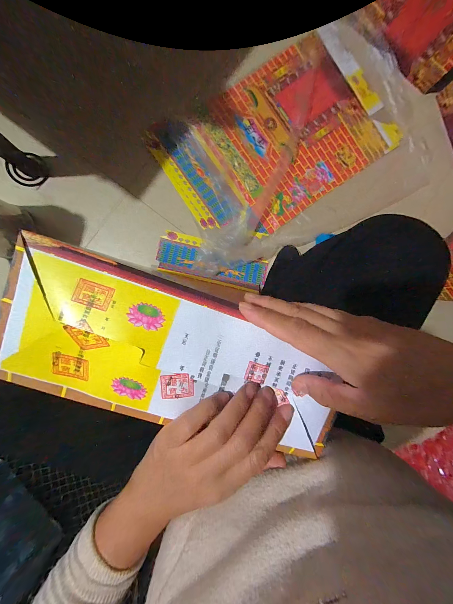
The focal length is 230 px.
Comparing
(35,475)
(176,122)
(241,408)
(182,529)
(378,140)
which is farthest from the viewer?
(378,140)

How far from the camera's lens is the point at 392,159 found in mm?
738

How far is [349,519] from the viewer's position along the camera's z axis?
7.06 inches

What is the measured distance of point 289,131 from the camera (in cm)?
71.9

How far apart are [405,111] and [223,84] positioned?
59.2cm

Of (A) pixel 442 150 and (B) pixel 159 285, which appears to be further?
(A) pixel 442 150

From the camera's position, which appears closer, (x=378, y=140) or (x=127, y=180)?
(x=127, y=180)

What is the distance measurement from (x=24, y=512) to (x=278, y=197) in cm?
92.4

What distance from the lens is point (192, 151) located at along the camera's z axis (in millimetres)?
699

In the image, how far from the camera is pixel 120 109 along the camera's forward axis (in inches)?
24.72

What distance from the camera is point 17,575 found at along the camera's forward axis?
0.324 meters

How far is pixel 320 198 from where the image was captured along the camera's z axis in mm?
745

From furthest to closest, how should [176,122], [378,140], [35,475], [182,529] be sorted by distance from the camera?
[378,140] > [176,122] > [35,475] > [182,529]

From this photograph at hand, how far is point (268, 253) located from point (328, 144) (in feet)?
1.360

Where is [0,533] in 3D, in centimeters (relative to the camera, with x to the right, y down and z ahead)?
(-34.8, 35.8, 35.1)

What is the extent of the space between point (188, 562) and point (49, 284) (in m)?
0.257

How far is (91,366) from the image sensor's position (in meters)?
0.190

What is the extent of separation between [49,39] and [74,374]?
2.655ft

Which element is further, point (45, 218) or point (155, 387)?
point (45, 218)

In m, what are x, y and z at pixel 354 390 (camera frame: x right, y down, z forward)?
(0.095, 0.066, 0.169)

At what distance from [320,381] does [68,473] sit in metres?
0.598

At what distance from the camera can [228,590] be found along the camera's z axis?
163mm

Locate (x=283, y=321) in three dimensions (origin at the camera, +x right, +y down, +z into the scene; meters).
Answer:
(0.045, 0.015, 0.177)
